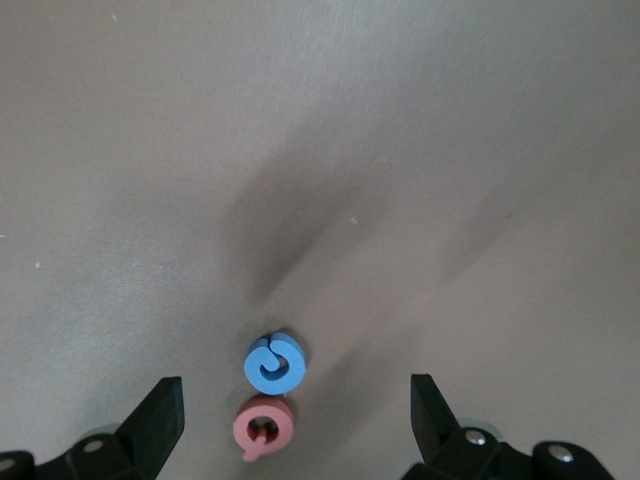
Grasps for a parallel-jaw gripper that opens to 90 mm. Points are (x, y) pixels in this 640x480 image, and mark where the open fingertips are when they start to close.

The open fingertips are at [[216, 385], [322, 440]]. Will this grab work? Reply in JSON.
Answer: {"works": true}

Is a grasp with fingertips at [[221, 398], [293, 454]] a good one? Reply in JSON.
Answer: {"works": true}

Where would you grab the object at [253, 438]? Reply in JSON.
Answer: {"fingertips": [[214, 420], [312, 424]]}

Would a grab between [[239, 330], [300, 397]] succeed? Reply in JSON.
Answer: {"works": true}

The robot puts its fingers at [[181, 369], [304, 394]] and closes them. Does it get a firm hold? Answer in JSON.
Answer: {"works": false, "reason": "slips"}

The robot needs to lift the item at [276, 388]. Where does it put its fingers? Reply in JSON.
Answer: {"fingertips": [[225, 359], [324, 363]]}

